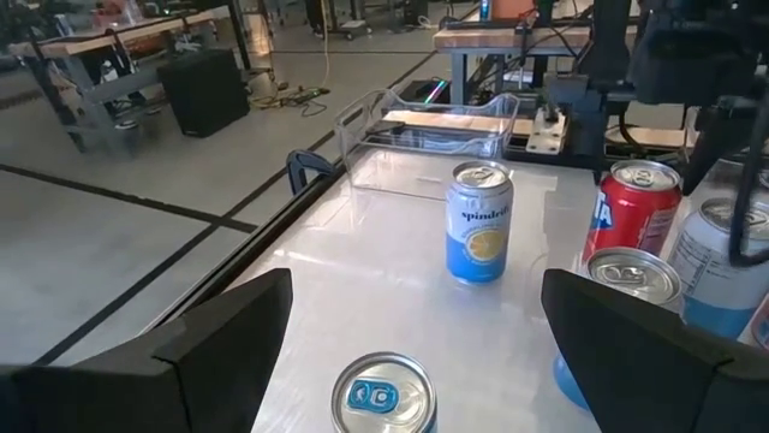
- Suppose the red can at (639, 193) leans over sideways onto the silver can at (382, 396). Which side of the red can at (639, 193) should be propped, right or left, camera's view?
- Left
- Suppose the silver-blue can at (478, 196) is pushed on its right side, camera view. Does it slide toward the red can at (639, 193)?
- No
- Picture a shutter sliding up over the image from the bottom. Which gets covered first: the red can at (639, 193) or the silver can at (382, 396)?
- The silver can
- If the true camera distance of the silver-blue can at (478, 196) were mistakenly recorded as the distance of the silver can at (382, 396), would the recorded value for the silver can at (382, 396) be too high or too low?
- Too high
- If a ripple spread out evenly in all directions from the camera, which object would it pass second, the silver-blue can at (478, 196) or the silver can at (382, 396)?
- The silver-blue can
